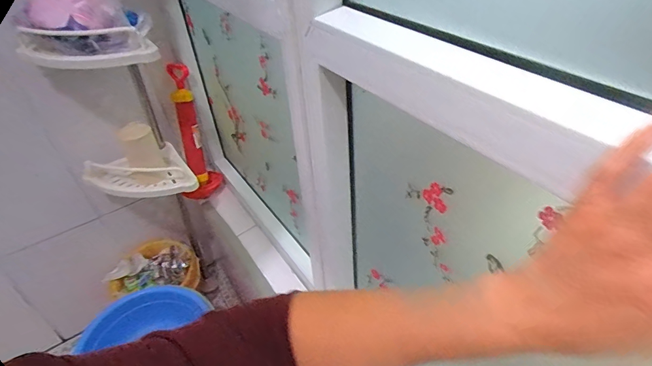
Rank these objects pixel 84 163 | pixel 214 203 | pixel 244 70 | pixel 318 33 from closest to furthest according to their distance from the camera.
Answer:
1. pixel 318 33
2. pixel 244 70
3. pixel 84 163
4. pixel 214 203

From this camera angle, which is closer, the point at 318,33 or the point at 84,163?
the point at 318,33

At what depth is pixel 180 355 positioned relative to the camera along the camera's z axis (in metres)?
0.30

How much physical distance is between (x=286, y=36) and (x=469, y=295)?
401mm

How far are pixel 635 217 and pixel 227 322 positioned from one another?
280 millimetres

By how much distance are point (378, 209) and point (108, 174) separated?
826 millimetres

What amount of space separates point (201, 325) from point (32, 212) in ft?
3.59

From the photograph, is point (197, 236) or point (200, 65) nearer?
point (200, 65)

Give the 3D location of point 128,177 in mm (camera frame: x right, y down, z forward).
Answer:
(-518, -15, 1058)

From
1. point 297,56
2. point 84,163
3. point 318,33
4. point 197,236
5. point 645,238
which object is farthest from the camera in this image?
point 197,236

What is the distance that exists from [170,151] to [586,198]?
3.607 feet

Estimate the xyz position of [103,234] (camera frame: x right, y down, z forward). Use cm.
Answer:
(-71.0, 16.4, 128.6)

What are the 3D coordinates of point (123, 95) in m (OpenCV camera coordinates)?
(-0.516, -0.224, 1.032)

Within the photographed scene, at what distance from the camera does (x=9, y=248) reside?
1191 mm

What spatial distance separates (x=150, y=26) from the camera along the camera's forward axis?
88.1cm

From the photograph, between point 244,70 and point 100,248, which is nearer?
point 244,70

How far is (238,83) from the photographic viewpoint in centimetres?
97.3

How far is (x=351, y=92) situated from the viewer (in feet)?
1.70

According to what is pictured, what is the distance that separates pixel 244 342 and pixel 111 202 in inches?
41.59

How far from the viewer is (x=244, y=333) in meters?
0.32

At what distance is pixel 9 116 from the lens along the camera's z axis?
89.7cm

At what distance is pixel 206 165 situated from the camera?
130.0 centimetres

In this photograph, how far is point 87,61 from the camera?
81.4 cm
